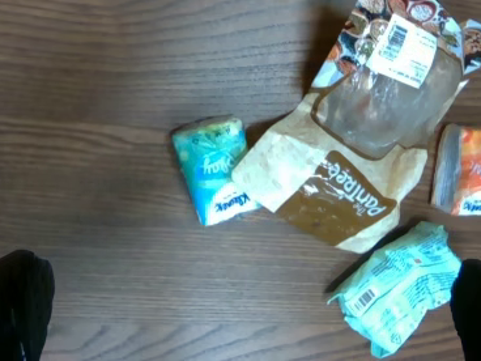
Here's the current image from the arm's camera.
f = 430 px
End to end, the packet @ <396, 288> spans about 4 in.
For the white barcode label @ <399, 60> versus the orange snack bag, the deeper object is the orange snack bag.
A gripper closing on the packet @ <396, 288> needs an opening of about 3 in.
